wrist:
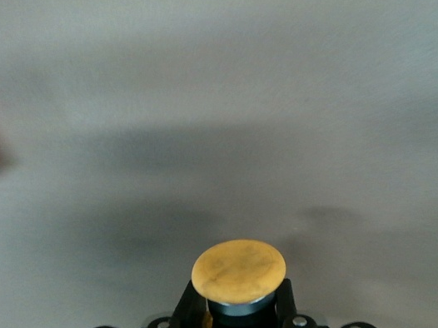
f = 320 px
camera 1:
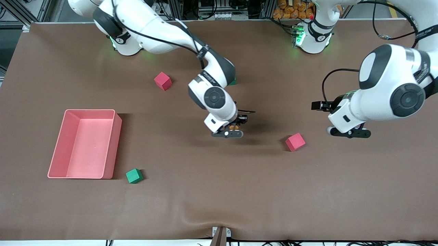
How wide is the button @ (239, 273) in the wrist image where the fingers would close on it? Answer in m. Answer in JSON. {"estimate_m": 0.041}
